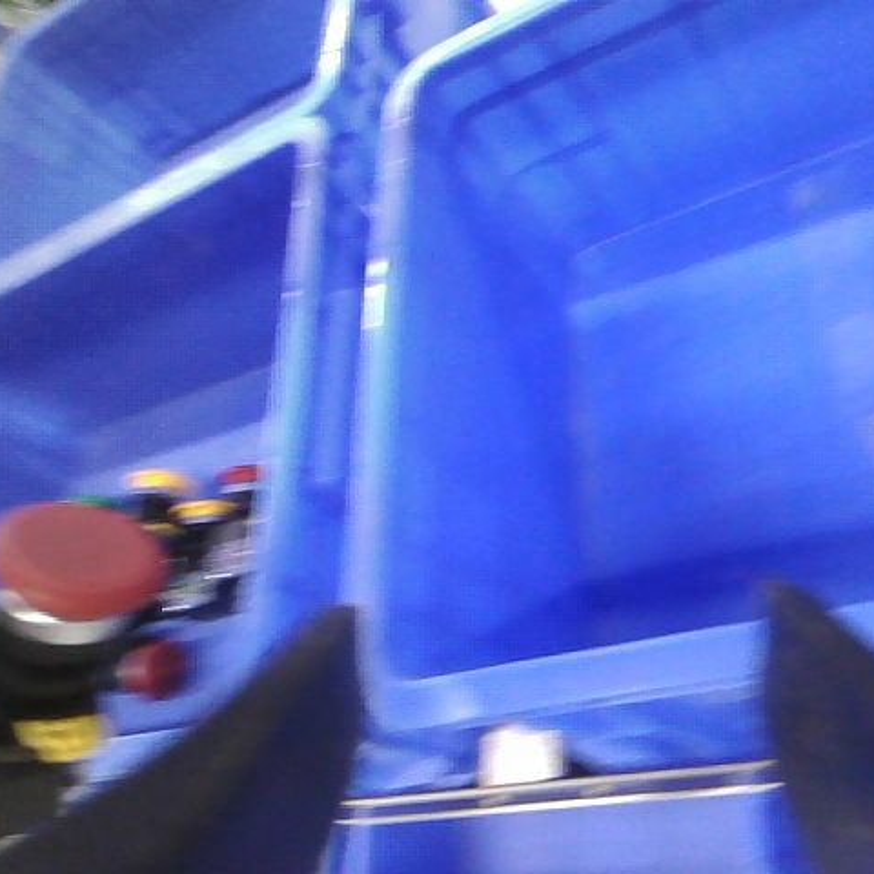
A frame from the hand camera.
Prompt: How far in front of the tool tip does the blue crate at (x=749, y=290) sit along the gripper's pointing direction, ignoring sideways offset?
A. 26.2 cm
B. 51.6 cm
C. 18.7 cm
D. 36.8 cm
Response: D.

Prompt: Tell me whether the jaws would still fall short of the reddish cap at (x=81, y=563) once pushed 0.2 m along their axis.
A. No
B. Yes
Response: A.

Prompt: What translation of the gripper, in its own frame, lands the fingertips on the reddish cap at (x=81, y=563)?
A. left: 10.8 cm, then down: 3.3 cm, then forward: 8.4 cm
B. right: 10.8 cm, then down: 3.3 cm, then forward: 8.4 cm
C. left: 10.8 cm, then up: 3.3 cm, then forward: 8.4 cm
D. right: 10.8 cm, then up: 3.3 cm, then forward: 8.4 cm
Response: A.

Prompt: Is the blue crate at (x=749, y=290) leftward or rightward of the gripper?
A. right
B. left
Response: A.

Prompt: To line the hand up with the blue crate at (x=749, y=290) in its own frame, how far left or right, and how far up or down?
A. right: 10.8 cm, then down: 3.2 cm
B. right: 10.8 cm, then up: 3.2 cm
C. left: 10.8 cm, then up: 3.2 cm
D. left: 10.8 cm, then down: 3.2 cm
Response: A.

